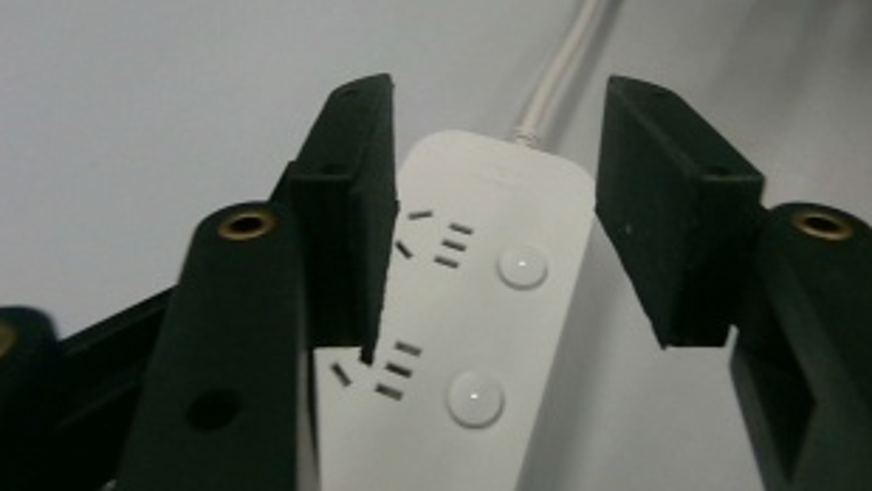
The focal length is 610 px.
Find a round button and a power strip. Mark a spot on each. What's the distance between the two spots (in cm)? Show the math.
Round button: at (475, 390), depth ≈ 16.5 cm
Power strip: at (430, 416), depth ≈ 16.2 cm
Difference across the image ≈ 1.3 cm
Depth difference = 16.5 − 16.2 = 0.3 cm
Total distance = √(difference across the image² + depth difference²) = √(1.3² + 0.3²) = 1.3 cm
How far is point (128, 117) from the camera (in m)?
0.28
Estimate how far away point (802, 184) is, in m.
0.24
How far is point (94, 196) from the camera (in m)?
0.25
